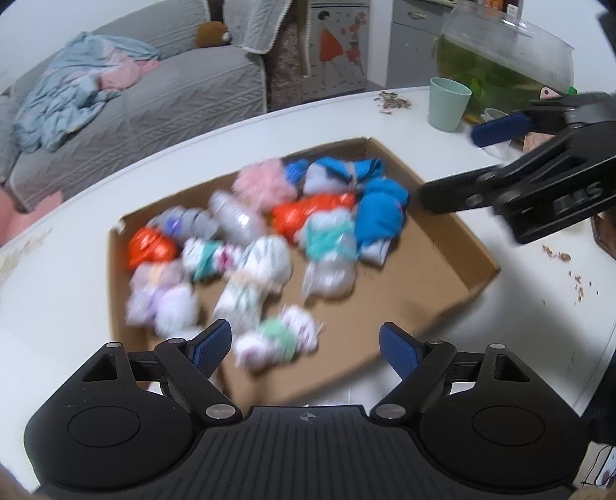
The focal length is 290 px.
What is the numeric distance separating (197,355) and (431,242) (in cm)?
26.4

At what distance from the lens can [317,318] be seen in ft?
0.79

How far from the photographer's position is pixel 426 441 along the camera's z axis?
0.05m

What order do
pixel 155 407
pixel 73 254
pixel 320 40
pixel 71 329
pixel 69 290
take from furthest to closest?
1. pixel 320 40
2. pixel 73 254
3. pixel 69 290
4. pixel 71 329
5. pixel 155 407

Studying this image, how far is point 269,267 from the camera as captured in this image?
9.25 inches

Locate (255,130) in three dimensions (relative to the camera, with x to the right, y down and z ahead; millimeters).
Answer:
(-83, -212, 431)

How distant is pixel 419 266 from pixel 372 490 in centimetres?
25.7

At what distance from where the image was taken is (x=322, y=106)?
0.47m

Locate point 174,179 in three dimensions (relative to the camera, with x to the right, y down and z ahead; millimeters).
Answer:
(-189, -115, 368)

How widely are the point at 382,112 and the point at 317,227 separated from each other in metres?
0.35

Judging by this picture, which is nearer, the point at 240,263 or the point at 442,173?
the point at 240,263

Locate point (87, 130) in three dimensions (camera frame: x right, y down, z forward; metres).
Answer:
(-0.803, -0.474, 0.744)

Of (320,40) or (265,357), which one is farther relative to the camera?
(320,40)

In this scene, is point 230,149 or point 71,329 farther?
point 230,149

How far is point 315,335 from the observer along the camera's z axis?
0.21m

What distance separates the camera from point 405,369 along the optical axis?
101 mm

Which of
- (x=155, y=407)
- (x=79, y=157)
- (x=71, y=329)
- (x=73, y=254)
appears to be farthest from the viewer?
(x=79, y=157)

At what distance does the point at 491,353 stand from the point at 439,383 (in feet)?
0.09

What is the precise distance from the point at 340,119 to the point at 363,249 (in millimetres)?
293

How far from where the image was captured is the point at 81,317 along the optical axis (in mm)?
246

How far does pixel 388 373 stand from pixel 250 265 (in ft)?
0.48

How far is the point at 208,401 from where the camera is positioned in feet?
0.21

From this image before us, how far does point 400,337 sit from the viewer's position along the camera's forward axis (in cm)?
10.9
